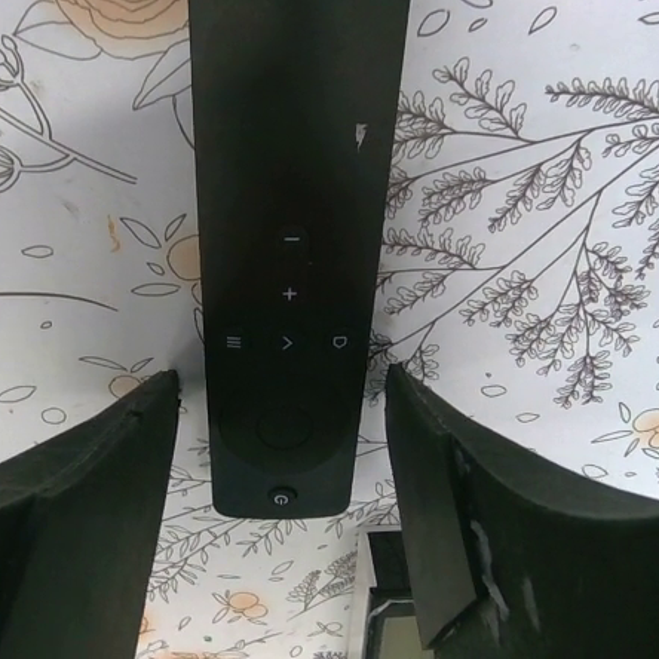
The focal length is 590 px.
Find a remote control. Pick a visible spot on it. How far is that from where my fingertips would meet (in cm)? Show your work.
Where the fingertips would meet: pixel (281, 384), depth ≈ 14.9 cm
Remote control: pixel (297, 27), depth ≈ 10.0 cm
Ahead = object depth − fingertip depth = 10.0 − 14.9 = -4.9 cm
Right of the fingertips ≈ 0.3 cm
Down from the fingertips ≈ -6.8 cm
Straight-line distance = √(ahead² + right² + down²) = √((-4.9)² + 0.3² + (-6.8)²) = 8.4 cm
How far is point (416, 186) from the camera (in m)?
0.129
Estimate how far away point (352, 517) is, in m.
0.182
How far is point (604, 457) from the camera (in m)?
0.174
